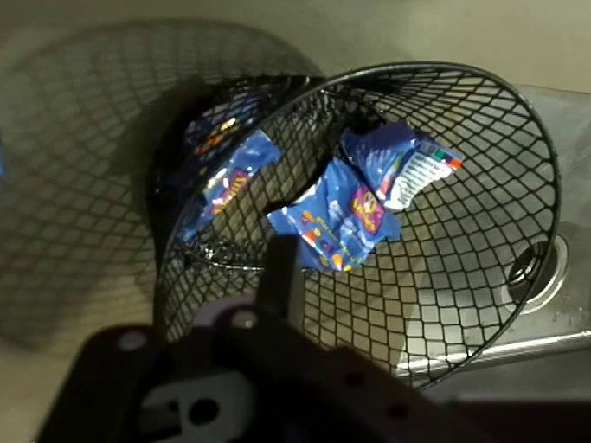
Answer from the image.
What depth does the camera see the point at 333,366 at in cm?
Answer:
~9.5 cm
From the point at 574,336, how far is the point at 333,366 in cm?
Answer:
~89.2 cm
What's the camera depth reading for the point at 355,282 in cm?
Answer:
~41.2 cm
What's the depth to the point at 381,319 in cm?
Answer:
~44.0 cm
